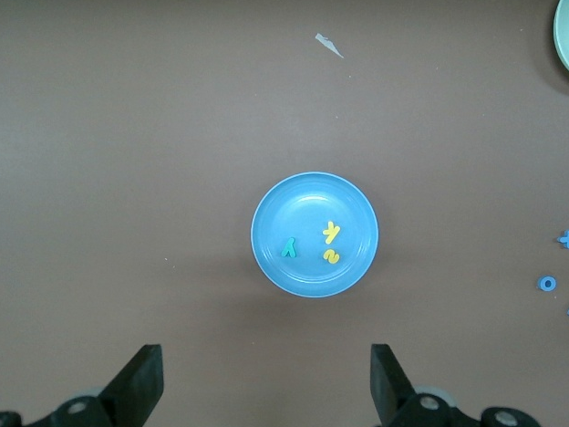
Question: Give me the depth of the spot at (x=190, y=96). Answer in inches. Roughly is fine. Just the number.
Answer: 22

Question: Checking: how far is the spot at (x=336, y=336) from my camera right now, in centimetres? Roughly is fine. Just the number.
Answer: 58

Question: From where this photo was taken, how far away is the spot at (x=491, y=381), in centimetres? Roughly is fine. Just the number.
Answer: 58

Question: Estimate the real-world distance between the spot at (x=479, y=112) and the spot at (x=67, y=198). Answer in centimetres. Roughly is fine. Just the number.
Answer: 67

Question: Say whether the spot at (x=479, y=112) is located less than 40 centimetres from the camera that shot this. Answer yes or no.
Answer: no

